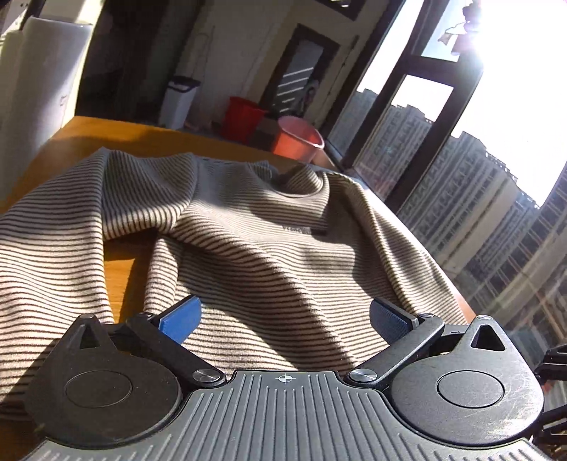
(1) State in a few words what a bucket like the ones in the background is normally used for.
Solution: Holding or carrying water
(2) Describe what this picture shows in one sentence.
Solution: A striped piece of fabric is spread over a wooden surface in front of a gripper, with buckets in the background and tall buildings outside a window.
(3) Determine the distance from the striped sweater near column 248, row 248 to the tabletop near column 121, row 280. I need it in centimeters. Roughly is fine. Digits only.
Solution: 9
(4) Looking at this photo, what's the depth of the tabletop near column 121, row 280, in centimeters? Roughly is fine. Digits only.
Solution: 14
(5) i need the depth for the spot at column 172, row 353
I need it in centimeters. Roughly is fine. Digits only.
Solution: 7
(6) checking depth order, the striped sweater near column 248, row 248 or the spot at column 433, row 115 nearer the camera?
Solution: striped sweater near column 248, row 248
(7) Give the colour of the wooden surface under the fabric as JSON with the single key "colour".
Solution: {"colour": "orange-brown"}
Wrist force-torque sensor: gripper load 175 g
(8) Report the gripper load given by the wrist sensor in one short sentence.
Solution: The gripper load is 175 g.
